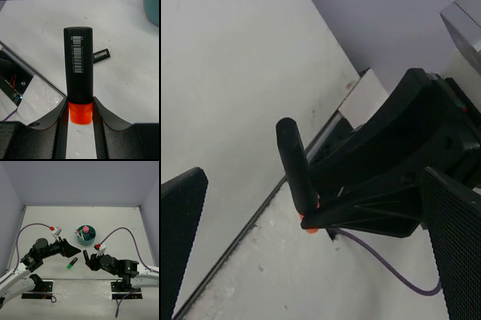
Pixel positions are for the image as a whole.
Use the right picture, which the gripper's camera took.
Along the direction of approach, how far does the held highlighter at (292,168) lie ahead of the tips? 45 mm.
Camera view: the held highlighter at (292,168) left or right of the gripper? Left.
